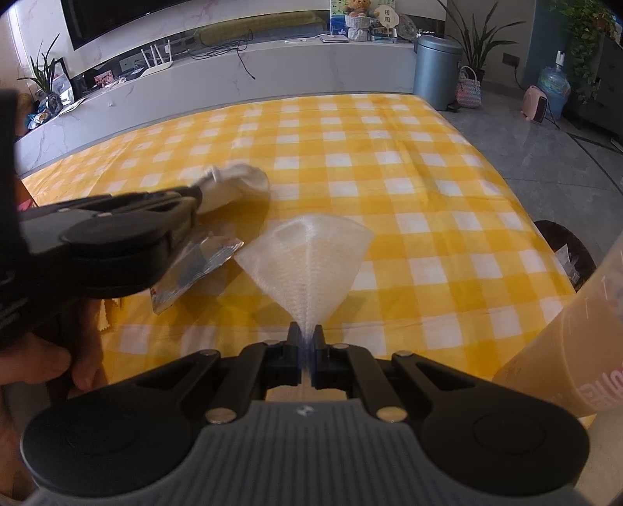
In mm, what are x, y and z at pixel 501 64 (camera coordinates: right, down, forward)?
(1407, -1450, 1398)

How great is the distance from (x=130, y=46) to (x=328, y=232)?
203.4 centimetres

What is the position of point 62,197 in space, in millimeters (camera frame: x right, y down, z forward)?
(-415, -112, 352)

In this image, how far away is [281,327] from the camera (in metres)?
0.208

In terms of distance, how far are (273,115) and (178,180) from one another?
7.32 inches

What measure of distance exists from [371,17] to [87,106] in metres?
1.778

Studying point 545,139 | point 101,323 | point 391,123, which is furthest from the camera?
point 545,139

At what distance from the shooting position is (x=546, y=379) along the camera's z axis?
0.105m

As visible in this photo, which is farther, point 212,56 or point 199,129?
point 212,56

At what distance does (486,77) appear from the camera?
1510 mm

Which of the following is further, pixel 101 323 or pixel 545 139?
pixel 545 139

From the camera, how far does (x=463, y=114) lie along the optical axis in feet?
4.211

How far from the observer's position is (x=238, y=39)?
1312 mm

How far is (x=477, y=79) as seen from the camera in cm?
127.2

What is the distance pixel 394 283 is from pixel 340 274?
0.106 meters

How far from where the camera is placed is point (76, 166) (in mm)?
408

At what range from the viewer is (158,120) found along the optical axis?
55.76 inches

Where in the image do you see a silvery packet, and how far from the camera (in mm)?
(195, 269), 203 mm
